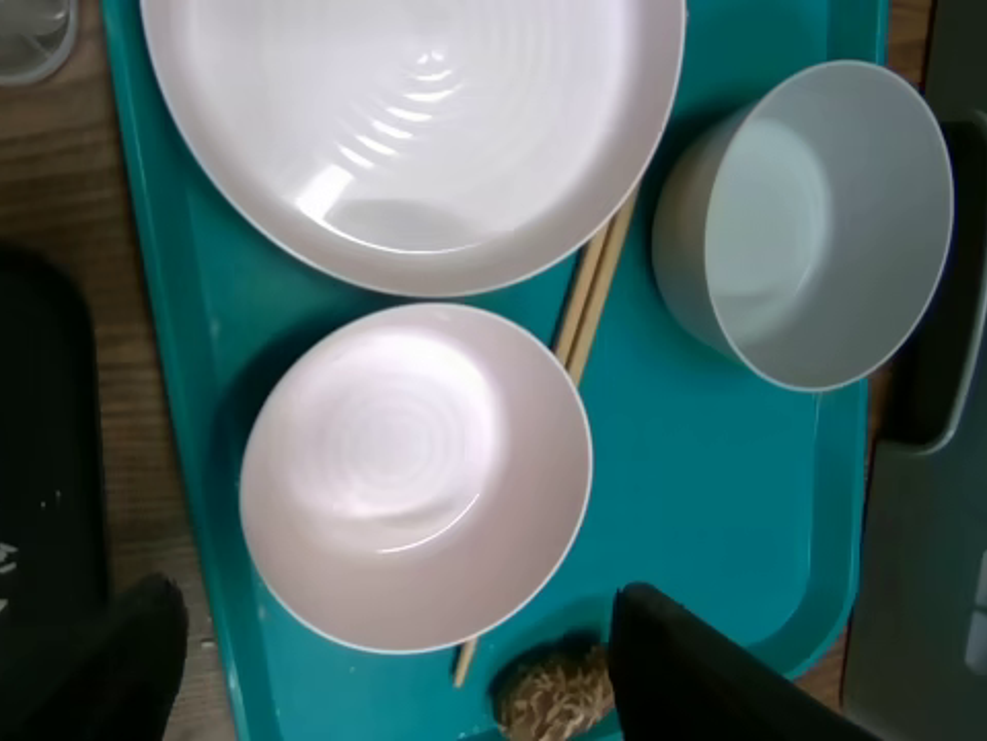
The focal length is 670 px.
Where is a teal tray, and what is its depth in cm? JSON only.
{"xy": [730, 455], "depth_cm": 31.0}
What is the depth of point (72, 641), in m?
0.071
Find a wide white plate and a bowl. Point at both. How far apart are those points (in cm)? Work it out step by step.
Wide white plate: pixel (420, 132), depth ≈ 23.9 cm
Bowl: pixel (414, 482), depth ≈ 25.9 cm
Difference across the image ≈ 12.8 cm
Depth difference = 25.9 − 23.9 = 2.0 cm
Straight-line distance = √(difference across the image² + depth difference²) = √(12.8² + 2.0²) = 13.0 cm
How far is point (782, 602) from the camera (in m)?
0.338
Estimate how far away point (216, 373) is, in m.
0.238
